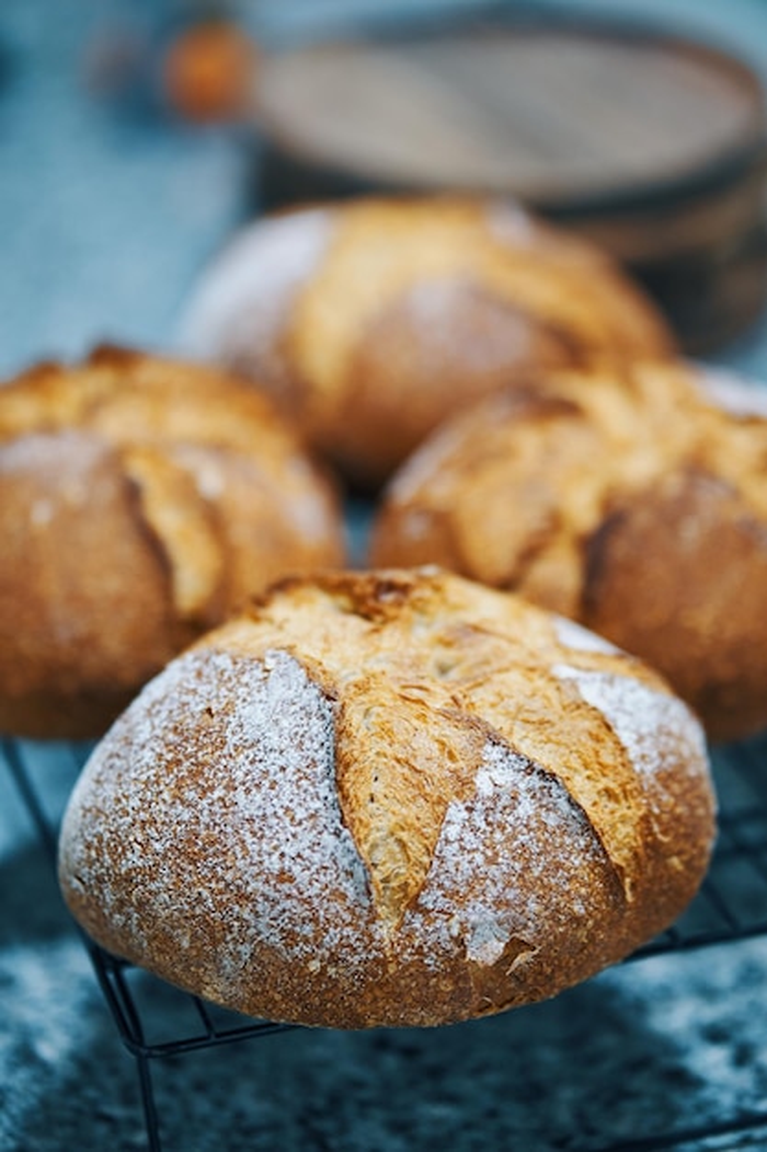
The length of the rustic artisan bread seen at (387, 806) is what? 6.9 in
